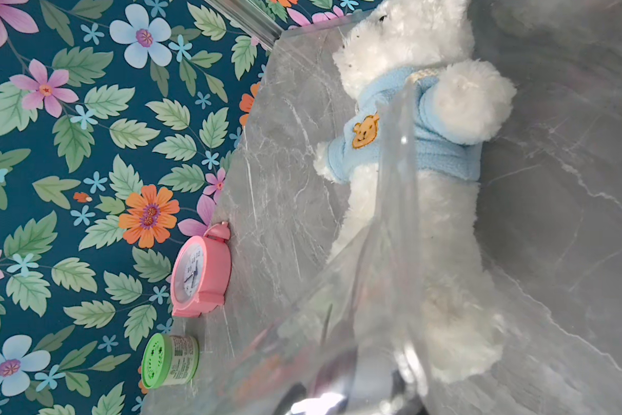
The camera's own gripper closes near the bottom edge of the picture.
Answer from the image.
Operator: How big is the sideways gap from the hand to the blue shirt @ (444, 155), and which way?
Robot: 3 inches right
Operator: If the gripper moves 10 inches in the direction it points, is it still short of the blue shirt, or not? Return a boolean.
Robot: false
